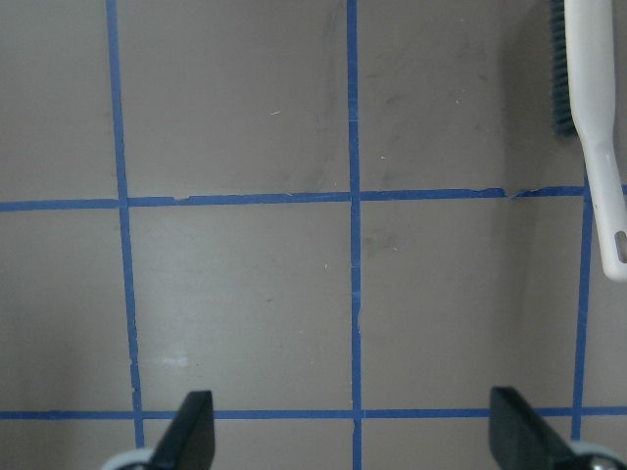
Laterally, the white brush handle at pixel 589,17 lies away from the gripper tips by 221 mm right.
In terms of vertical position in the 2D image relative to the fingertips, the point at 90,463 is further down.
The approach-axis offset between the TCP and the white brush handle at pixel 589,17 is 254 mm.
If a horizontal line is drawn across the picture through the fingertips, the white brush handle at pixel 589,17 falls above it.
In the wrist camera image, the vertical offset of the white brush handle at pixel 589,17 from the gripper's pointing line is 222 mm up.
